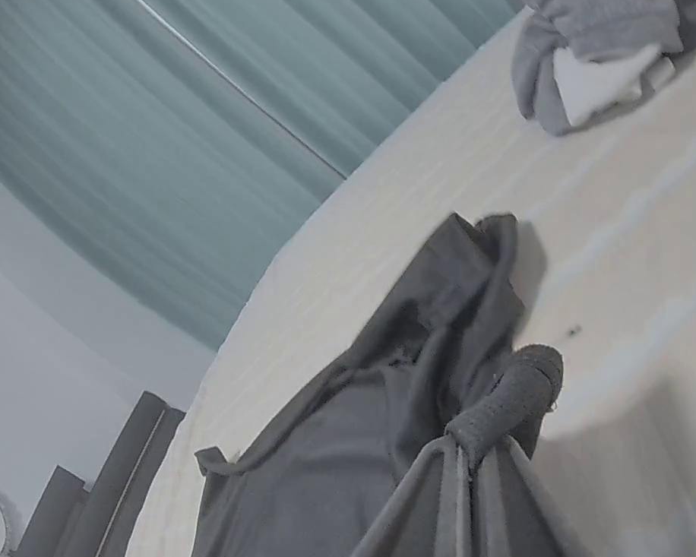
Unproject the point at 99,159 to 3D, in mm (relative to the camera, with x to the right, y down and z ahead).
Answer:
(-1350, -579, 1962)

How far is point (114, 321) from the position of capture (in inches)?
94.54

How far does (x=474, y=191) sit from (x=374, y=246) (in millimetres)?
203

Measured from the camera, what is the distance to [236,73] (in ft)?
5.036

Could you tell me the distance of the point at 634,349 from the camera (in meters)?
0.143

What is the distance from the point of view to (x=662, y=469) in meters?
0.107

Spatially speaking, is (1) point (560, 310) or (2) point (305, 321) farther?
(2) point (305, 321)

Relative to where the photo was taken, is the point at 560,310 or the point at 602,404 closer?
the point at 602,404

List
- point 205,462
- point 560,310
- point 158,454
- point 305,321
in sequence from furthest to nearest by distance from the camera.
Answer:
1. point 158,454
2. point 305,321
3. point 205,462
4. point 560,310

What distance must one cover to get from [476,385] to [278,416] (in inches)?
11.59

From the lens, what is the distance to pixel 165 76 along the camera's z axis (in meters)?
1.605

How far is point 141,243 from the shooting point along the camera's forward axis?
7.393 feet

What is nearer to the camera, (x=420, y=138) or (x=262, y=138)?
(x=420, y=138)

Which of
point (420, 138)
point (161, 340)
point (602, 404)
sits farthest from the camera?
point (161, 340)

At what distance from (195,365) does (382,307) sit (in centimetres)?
257.3

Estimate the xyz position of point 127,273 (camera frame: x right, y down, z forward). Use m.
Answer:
(-1.397, -0.005, 2.440)

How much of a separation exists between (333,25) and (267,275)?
96.2cm

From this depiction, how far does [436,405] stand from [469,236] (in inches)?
4.20

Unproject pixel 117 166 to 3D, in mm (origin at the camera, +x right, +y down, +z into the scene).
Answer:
(-1233, -540, 1960)

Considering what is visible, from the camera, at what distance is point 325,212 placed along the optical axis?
1232 millimetres

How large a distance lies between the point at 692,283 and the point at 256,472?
1.457 ft

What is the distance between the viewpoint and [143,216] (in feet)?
6.980

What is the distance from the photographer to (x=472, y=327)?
0.229 metres
